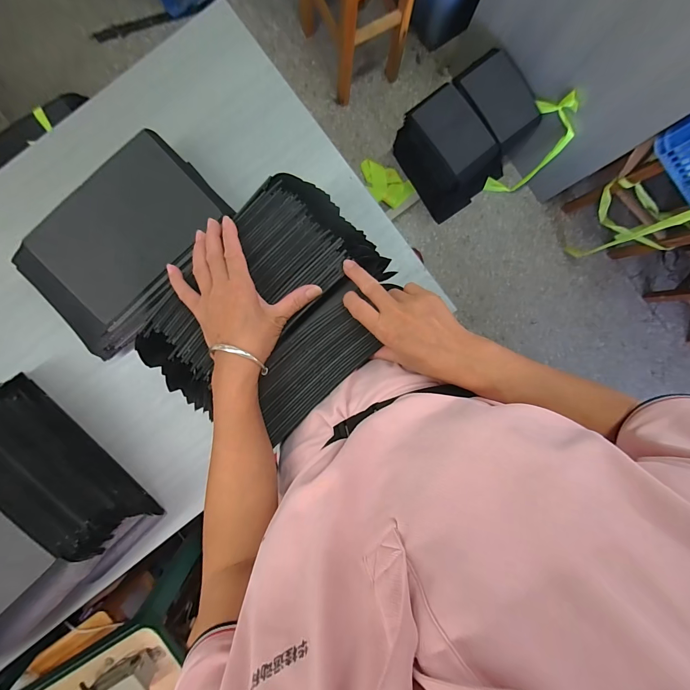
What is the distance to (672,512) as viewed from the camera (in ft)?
0.528

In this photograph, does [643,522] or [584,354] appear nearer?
[643,522]

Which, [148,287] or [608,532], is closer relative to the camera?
[608,532]

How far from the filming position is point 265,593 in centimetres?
23.6

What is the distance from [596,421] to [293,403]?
309 millimetres

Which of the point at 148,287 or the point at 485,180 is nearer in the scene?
the point at 148,287

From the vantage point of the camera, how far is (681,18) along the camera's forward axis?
2.125 ft

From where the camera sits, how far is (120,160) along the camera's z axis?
1.465ft

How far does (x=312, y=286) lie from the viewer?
385 mm

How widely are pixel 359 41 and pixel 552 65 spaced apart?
54.0cm

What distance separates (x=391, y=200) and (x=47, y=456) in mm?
1194

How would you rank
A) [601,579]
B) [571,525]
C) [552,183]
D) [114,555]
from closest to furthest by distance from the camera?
[601,579], [571,525], [114,555], [552,183]

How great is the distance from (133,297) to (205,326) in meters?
0.172

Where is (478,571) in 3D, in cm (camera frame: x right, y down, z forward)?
(6.7, 11.3, 17.1)

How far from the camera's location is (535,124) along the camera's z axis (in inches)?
41.29

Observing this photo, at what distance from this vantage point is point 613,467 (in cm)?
18.8

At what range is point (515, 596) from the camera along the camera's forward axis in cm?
15.7

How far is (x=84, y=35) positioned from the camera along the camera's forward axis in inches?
46.19

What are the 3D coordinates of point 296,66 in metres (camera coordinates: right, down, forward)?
(-0.173, -0.989, 1.215)

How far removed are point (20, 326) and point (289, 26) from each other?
133.6 centimetres

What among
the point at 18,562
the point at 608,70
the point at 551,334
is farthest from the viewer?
the point at 551,334

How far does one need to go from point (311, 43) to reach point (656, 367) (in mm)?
1750

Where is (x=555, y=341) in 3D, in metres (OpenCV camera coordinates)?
(0.795, -0.013, 1.292)
